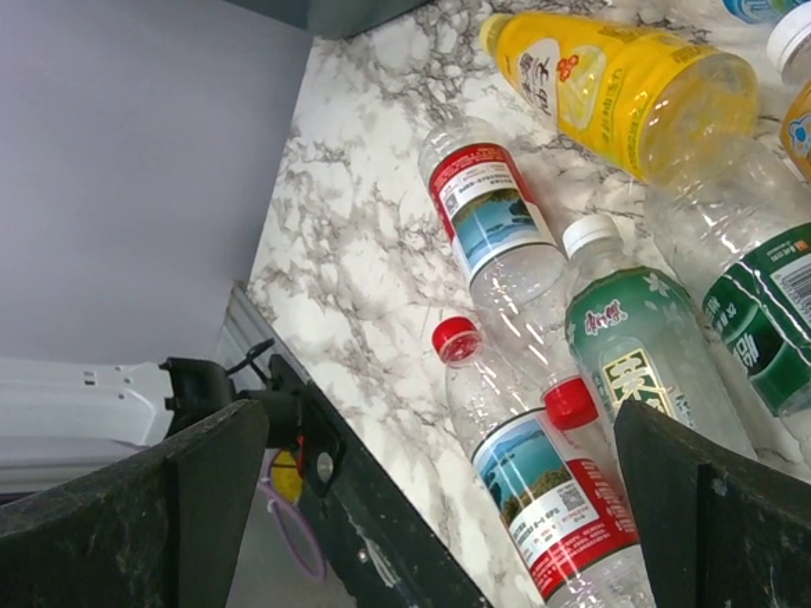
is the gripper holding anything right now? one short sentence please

no, the gripper's jaws are open and there's nothing gripped between them.

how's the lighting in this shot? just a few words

fairly bright, with some glare

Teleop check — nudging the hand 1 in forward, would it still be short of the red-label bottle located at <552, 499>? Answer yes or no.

yes

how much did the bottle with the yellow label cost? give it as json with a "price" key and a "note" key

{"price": null, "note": "can't tell the price from the photo"}

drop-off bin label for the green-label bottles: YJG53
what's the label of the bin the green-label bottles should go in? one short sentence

the green-label bottles should go in the bin labelled YJG53.

